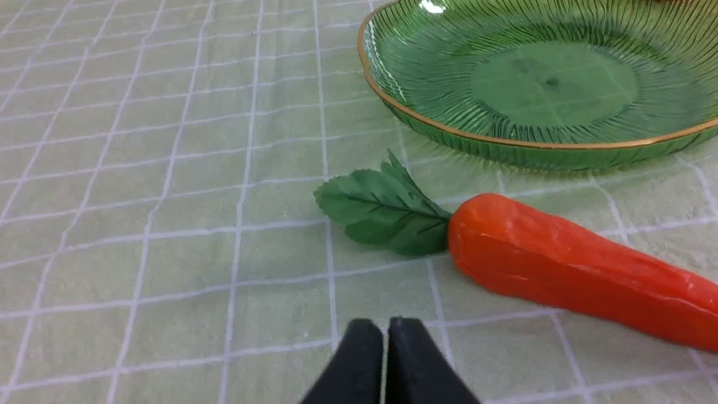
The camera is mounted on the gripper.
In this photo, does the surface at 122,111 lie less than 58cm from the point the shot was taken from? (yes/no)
yes
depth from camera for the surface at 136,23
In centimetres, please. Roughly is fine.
55cm
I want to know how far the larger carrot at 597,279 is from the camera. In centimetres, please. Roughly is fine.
24cm
